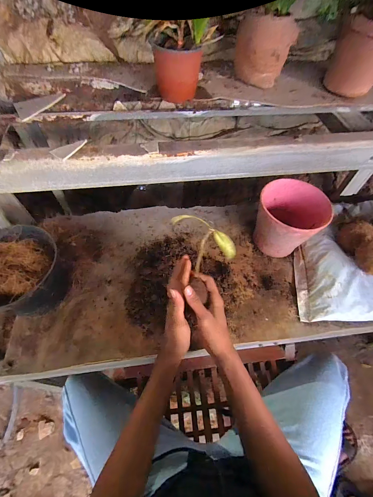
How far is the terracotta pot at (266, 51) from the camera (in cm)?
54.5
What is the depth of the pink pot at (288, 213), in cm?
57.3
